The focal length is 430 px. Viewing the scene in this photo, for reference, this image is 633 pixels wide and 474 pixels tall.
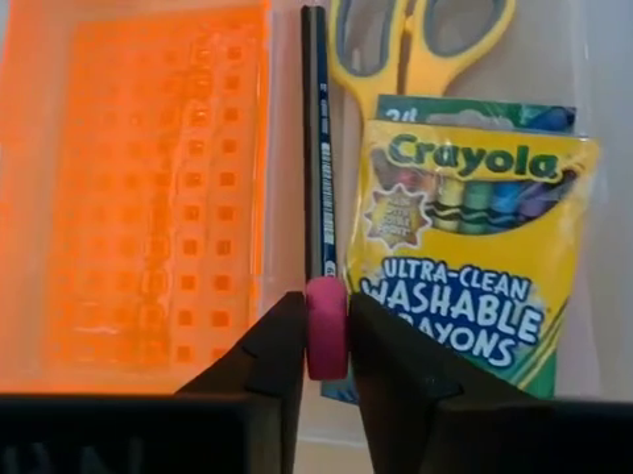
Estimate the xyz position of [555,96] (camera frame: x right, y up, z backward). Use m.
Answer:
(0.097, 0.057, -0.179)

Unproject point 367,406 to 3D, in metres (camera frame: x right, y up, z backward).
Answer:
(0.010, -0.035, -0.087)

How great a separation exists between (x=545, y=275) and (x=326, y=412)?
10.3 centimetres

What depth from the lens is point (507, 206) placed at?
13.6 centimetres

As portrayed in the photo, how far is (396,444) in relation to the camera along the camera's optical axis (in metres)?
0.072

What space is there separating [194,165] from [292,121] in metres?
0.060

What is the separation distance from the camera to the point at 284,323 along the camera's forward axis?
84mm

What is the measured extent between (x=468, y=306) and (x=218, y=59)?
0.175 meters

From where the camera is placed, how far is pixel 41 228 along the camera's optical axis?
0.219 m

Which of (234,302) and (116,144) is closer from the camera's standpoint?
(234,302)

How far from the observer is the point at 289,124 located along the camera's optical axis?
0.619 feet

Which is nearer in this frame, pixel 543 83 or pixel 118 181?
pixel 543 83

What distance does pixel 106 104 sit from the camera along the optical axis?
0.236m

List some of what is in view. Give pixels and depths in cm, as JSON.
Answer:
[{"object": "dark pencil", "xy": [314, 146], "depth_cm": 15.0}, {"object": "crayon box", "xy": [470, 250], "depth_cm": 13.7}, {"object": "scissors", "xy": [423, 46], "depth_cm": 18.3}]

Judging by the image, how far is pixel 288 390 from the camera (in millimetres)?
63

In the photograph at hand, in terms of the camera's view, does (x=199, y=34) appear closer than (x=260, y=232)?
No

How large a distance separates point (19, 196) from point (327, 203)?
0.567ft

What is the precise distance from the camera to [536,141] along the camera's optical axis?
13.7 cm
